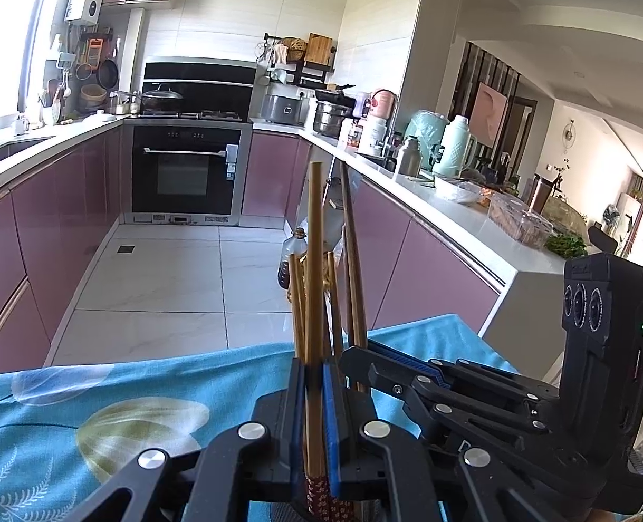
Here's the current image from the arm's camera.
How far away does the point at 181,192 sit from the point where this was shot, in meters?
2.09 m

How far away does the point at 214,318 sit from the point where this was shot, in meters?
1.44 m

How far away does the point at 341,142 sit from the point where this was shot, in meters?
1.81 m

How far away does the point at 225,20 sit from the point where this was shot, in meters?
1.97 m

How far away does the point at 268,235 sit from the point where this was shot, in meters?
2.33 m

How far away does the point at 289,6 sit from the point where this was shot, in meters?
2.05 m

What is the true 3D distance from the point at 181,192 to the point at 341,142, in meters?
1.14 m

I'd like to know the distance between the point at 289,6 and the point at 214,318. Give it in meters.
2.46 m

